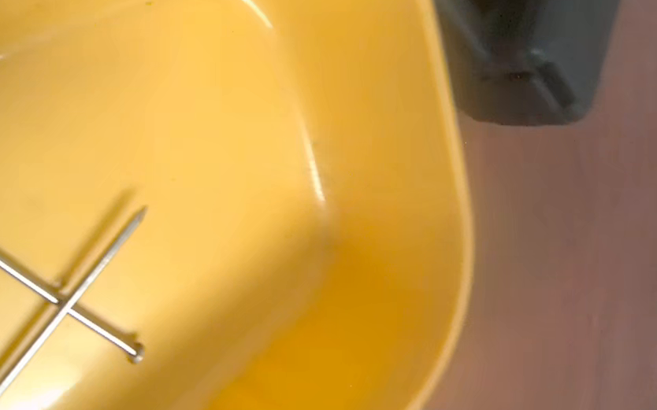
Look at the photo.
[request] What distance separates the spot at (x=142, y=281) from the camera? No need to be exact. Tell me briefly.
[reply] Maybe 18 cm.
[request] The spot at (x=161, y=245) — depth? No need to be exact. Tell me briefly.
[reply] That's 18 cm.
[request] What distance separates the spot at (x=444, y=361) from the camera? No need to be exact. Tell me briefly.
[reply] Somewhere near 20 cm.
[request] How far is the spot at (x=342, y=325) from me, looking through this camera? No need to be exact. Tell me briefly.
[reply] I'd estimate 21 cm.
[request] From where this photo was taken, how far away is the spot at (x=305, y=137)? No need to be exact. Tell me briefly.
[reply] Maybe 22 cm.
[request] For this image, is the spot at (x=655, y=52) less than 80 cm away from the camera?
[reply] yes
[request] What depth would a depth sensor at the camera report for the spot at (x=626, y=175)? No need to be exact. Tell me briefly.
[reply] The depth is 51 cm.
